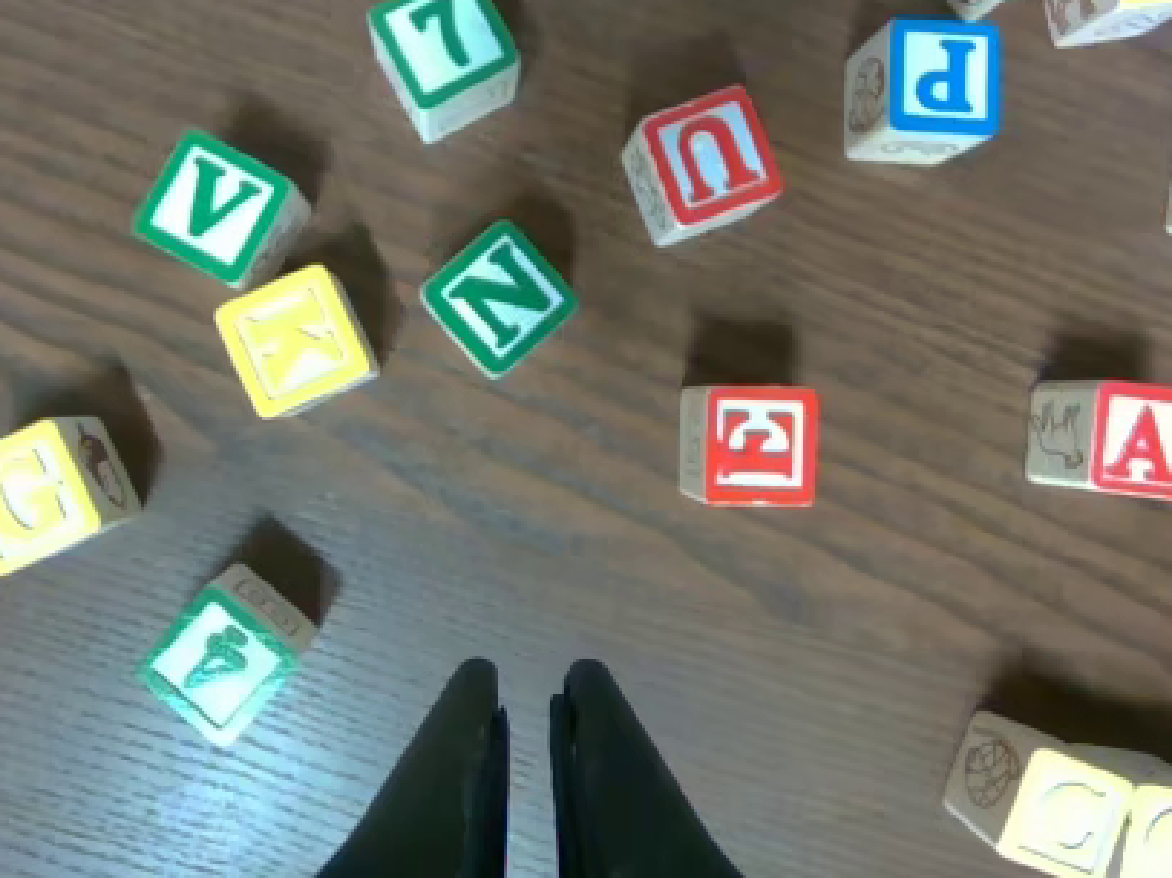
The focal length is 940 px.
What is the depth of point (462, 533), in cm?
26.3
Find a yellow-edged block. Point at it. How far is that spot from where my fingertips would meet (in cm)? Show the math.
Where the fingertips would meet: at (512, 715), depth ≈ 9.5 cm
Yellow-edged block: at (289, 326), depth ≈ 23.1 cm
Ahead = object depth - fingertip depth = 23.1 - 9.5 = 13.6 cm
Right of the fingertips ≈ -5.6 cm
Down from the fingertips ≈ -4.8 cm
Total distance = sqrt(ahead^2 + right^2 + down^2) = sqrt(13.6^2 + (-5.6)^2 + (-4.8)^2) = 15.5 cm
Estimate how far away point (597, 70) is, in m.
0.27
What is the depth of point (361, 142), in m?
0.26
